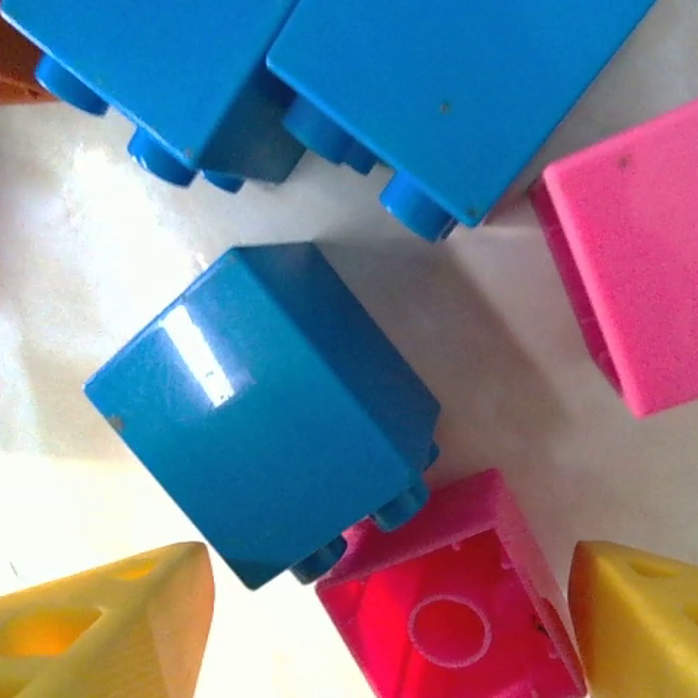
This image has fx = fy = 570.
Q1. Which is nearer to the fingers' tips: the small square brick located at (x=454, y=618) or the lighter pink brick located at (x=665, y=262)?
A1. The small square brick.

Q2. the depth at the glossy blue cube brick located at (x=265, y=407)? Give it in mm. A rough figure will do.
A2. ~76 mm.

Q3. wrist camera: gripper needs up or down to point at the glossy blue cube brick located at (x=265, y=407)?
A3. Up.

